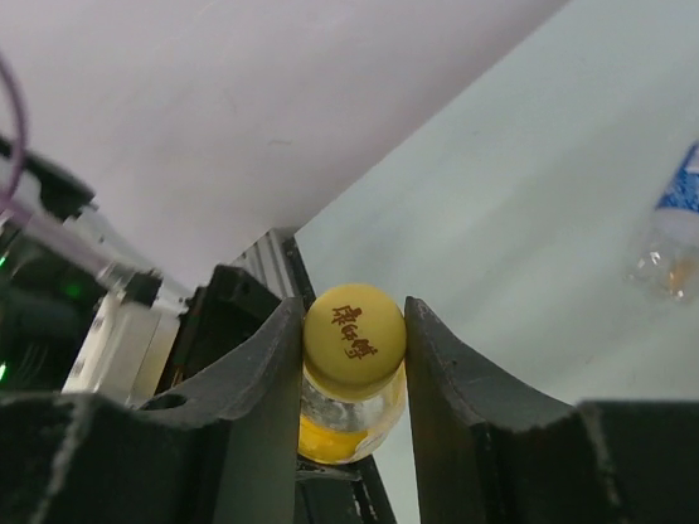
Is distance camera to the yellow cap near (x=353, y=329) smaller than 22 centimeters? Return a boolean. true
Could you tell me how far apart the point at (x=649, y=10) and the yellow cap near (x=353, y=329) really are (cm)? 71.2 centimeters
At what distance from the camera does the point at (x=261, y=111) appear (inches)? 30.1 inches
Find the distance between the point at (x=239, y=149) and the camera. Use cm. 79.2 centimeters
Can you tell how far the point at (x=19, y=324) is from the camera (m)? 0.243 meters
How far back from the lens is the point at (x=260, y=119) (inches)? 30.3 inches
